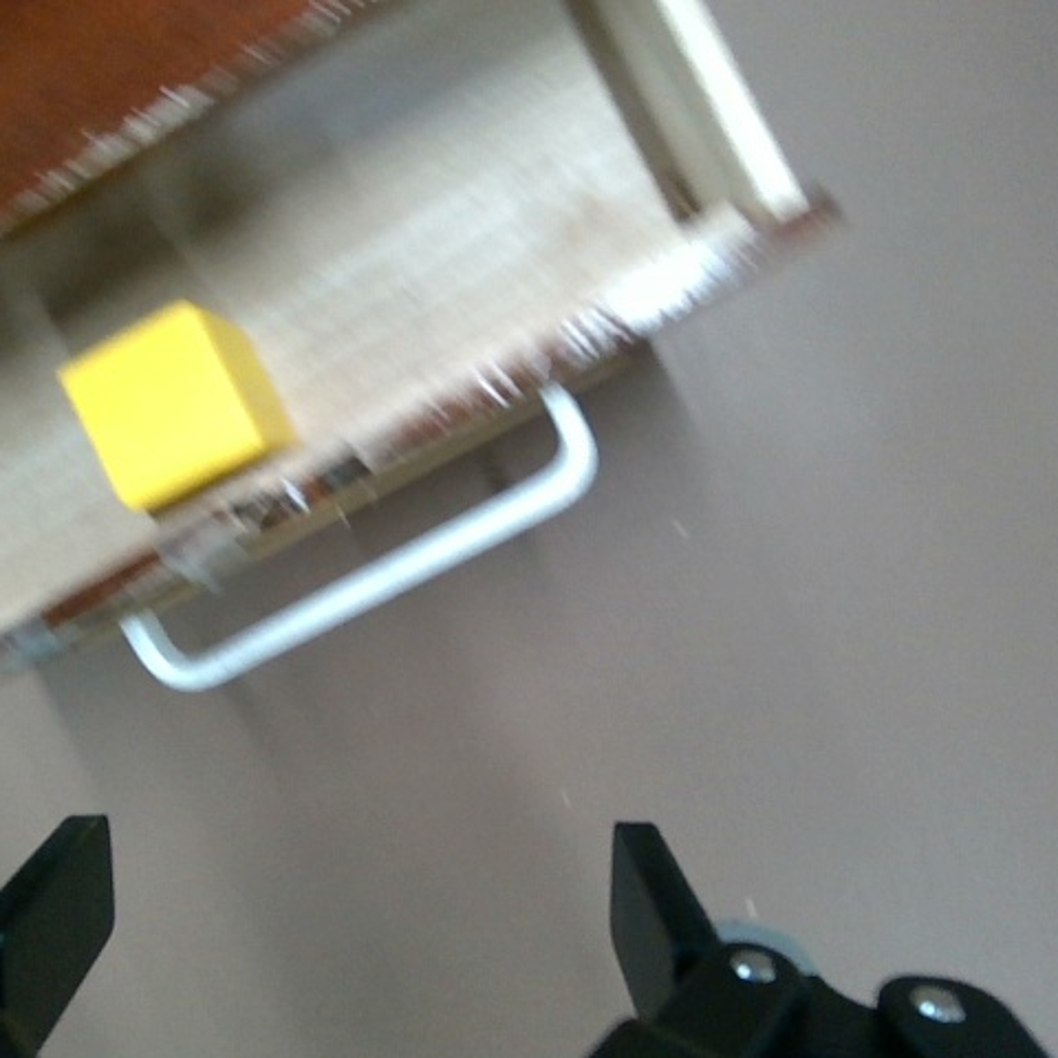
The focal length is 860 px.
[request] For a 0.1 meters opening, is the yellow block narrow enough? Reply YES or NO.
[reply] YES.
